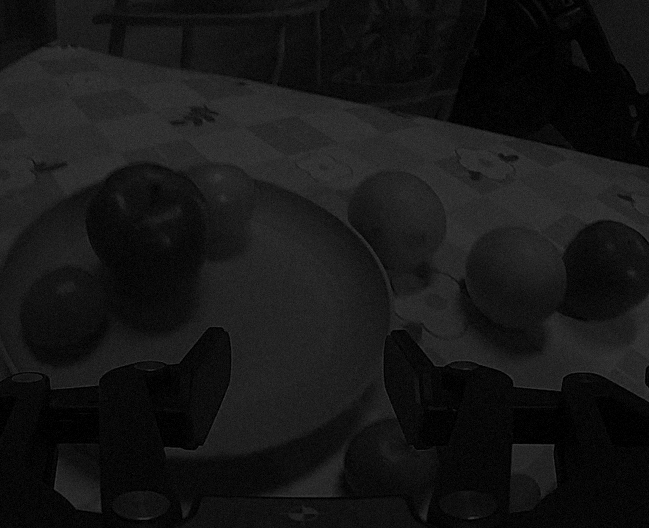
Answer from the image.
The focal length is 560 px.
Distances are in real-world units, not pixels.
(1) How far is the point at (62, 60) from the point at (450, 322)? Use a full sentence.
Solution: The distance from the point at (62, 60) to the point at (450, 322) is 18.1 in.
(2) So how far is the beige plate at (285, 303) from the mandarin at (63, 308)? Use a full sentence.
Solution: The segment joining the beige plate at (285, 303) and the mandarin at (63, 308) has a length of 4.5 in.
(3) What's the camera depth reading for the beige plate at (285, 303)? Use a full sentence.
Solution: From where the picture was taken, the beige plate at (285, 303) is about 11.5 in away.
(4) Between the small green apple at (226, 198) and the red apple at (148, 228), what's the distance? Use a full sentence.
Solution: A string stretched from the small green apple at (226, 198) to the red apple at (148, 228) would measure 2.6 in.
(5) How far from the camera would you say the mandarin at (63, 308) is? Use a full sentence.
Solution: In camera coordinates, the mandarin at (63, 308) has a depth of 8.9 in.
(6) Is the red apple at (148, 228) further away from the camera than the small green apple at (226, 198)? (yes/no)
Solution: No
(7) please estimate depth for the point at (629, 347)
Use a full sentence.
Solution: The distance between the lens and the point at (629, 347) is 12.5 in.
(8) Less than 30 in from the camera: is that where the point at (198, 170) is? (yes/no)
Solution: Yes
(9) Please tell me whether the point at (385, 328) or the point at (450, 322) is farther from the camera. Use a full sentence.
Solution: Between the point at (385, 328) and the point at (450, 322), the greater distance from the camera belongs to the point at (450, 322).
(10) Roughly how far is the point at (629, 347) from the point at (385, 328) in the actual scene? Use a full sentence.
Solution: The point at (385, 328) lies at a distance from the point at (629, 347) of about 7.0 in.
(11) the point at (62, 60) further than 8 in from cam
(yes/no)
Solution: Yes
